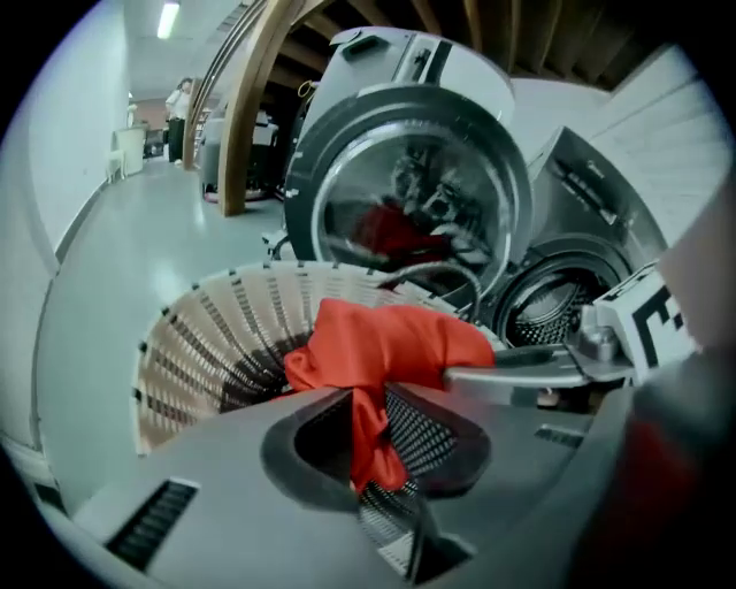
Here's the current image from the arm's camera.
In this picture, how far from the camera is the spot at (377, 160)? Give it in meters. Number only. 0.181
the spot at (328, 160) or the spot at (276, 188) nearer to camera spot at (328, 160)
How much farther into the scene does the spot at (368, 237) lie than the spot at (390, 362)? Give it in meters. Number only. 0.121
